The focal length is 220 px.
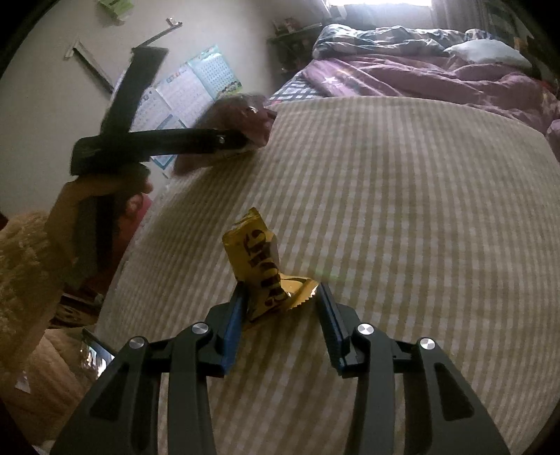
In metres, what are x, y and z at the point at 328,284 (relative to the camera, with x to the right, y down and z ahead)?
(0.029, 0.029, 0.126)

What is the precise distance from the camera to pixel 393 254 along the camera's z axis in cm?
11.8

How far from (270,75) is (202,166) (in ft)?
8.19

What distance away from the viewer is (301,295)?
117 mm

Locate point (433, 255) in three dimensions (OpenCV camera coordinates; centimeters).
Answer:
(9.2, 1.2, 10.6)

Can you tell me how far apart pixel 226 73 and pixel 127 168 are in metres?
2.11

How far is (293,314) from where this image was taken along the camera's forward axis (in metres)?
0.12

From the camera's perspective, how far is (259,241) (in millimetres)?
103

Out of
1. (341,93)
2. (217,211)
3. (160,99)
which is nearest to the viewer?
(217,211)

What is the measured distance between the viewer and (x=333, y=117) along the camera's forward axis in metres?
0.21

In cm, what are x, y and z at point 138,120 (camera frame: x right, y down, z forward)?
(-102.4, -82.7, 112.3)

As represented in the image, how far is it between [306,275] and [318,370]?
59mm

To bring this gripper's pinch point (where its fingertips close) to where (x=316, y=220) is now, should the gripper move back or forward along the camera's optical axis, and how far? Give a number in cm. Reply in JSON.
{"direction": "forward", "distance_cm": 2.3}

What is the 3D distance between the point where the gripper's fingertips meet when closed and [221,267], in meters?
0.06

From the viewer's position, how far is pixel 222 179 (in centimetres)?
22.4

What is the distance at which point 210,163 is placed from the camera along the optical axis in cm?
23.3

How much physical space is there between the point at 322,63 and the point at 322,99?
1221 millimetres

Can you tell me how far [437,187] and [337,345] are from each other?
131 mm

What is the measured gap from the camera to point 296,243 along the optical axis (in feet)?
0.49

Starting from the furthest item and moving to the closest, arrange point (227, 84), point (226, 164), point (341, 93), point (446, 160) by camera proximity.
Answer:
1. point (227, 84)
2. point (341, 93)
3. point (226, 164)
4. point (446, 160)

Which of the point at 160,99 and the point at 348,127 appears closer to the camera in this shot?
the point at 348,127

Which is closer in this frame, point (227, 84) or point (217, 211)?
point (217, 211)

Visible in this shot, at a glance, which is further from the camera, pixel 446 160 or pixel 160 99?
pixel 160 99

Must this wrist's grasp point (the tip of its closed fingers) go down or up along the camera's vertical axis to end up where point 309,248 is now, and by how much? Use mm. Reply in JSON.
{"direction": "up", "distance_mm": 28}

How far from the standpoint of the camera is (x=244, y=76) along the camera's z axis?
5.670ft

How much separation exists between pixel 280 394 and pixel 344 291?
7.4cm

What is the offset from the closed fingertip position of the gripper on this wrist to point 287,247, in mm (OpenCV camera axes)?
(3, -28, 21)
